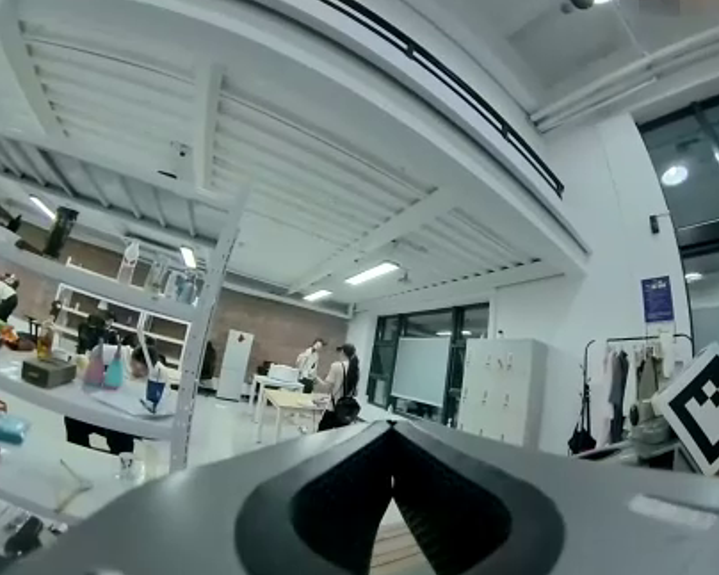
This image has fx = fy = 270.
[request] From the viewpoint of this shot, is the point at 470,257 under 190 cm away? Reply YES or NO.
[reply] NO
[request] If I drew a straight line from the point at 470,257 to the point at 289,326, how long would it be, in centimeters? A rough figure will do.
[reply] about 420 cm
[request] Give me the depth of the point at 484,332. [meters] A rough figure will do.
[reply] about 3.88 m
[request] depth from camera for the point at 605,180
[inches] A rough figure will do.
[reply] about 97 in
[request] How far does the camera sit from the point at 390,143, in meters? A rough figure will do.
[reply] about 1.51 m
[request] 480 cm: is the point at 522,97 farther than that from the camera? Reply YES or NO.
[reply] NO
